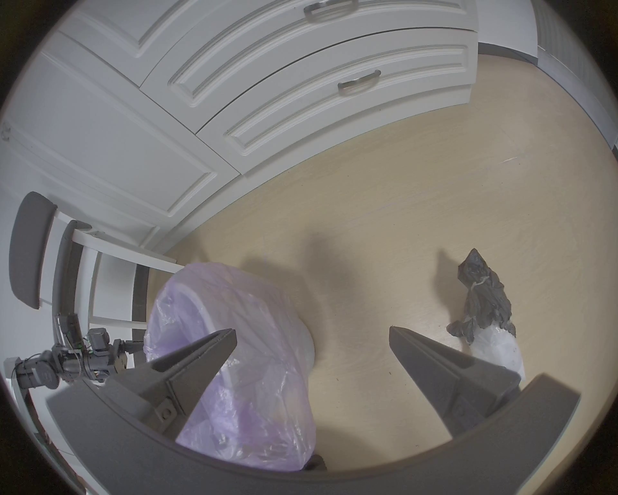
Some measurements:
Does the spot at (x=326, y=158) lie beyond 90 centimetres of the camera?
no
